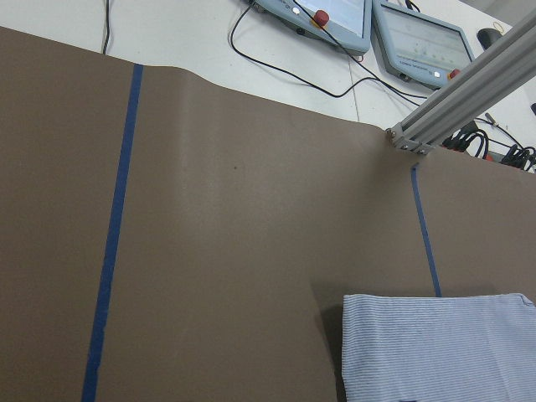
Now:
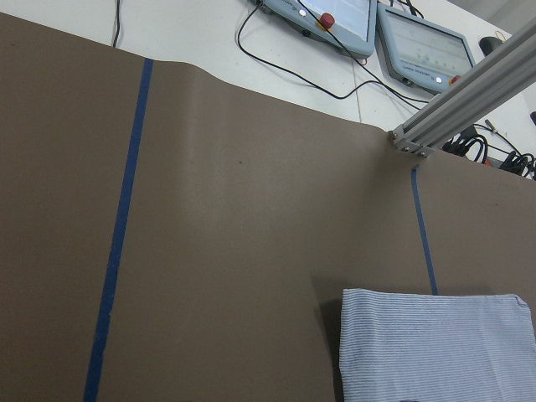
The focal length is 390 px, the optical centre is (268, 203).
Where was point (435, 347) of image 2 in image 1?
[440, 350]
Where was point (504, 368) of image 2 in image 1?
[511, 369]
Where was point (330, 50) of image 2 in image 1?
[325, 48]
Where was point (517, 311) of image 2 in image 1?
[523, 311]
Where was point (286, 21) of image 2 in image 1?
[279, 19]
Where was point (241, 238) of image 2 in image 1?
[238, 245]
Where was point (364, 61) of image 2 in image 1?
[361, 58]
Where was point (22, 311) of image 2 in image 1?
[12, 330]
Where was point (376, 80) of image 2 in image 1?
[373, 77]
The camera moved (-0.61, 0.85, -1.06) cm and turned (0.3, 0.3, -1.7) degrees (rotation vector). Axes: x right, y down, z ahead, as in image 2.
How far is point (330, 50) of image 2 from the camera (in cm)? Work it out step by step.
In image 1: (325, 48)
Lens distortion: small
Corrected for the turn = (325, 48) rotated by (-0.3, -0.3, 1.7) degrees = (327, 52)
Shift in x = 327 - 330 = -3 px, too small to triangulate
Depth ≈ 81.3 cm
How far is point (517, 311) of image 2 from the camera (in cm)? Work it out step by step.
In image 1: (523, 311)
Lens distortion: small
Corrected for the turn = (523, 311) rotated by (-0.3, -0.3, 1.7) degrees = (517, 320)
Shift in y = 320 - 311 = 9 px, too small to triangulate
Depth ≈ 56.1 cm
